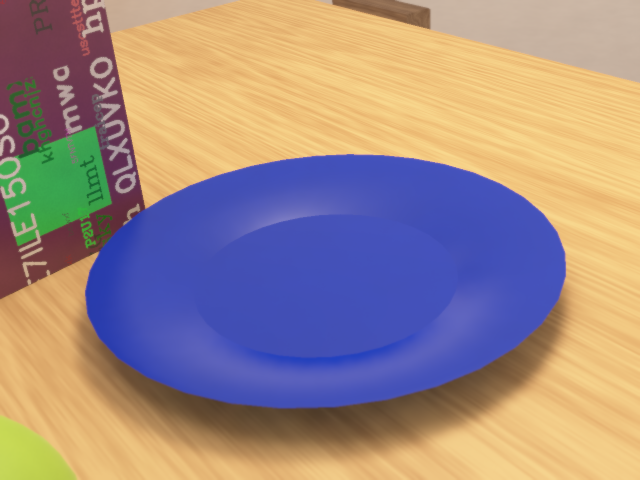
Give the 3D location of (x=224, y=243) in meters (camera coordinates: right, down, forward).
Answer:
(-0.044, 0.002, 0.389)

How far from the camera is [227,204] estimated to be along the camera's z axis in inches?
16.08

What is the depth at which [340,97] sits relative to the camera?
1.822 feet

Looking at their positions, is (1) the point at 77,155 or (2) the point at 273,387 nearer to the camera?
(2) the point at 273,387

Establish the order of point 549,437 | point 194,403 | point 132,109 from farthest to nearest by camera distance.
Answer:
1. point 132,109
2. point 194,403
3. point 549,437

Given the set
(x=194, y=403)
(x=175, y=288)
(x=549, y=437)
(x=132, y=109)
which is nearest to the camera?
(x=549, y=437)

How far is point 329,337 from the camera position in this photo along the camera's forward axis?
32.2 centimetres

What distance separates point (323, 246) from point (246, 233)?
3.9cm

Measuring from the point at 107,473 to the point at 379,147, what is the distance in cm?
26.4

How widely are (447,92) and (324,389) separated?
315 mm

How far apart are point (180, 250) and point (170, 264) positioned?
0.012 meters

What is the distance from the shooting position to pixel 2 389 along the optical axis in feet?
1.036

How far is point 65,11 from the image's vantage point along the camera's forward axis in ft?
1.155

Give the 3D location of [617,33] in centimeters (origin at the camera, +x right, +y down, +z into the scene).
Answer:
(107.2, -74.4, 307.6)

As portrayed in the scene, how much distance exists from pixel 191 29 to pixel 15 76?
0.397 m

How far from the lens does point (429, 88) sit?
55.7 centimetres

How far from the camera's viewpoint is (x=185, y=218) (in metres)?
0.397

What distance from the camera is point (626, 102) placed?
0.511 meters

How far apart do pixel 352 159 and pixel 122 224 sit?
11.8 centimetres

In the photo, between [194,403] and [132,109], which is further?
[132,109]

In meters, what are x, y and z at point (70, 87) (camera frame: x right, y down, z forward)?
(-0.106, -0.065, 0.364)

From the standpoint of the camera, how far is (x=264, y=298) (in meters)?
0.348
